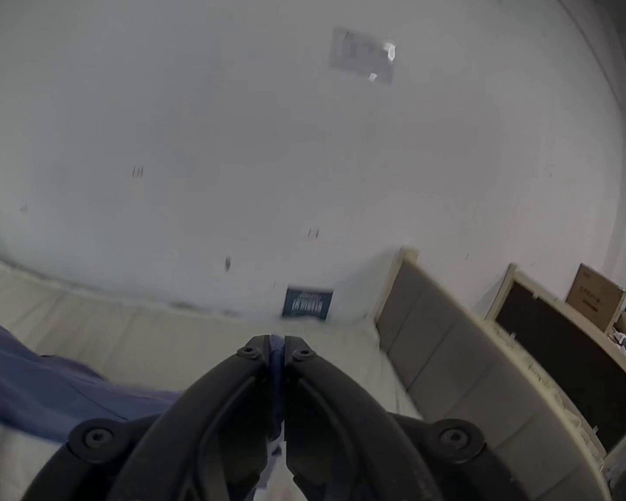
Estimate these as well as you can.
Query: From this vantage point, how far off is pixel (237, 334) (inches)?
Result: approx. 28.7 in
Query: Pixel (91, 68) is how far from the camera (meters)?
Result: approx. 0.427 m
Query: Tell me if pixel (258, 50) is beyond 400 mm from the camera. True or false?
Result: true
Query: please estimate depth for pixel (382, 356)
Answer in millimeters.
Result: approx. 759 mm
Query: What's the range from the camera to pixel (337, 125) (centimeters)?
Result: approx. 70.2 cm
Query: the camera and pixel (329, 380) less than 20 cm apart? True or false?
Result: true
